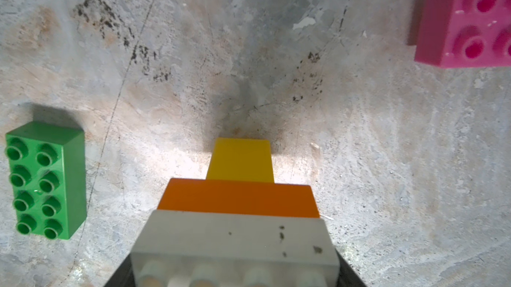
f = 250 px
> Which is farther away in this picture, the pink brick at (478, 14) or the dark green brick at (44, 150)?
dark green brick
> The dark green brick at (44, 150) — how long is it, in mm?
65
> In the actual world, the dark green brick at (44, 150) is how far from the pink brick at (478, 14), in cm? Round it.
21
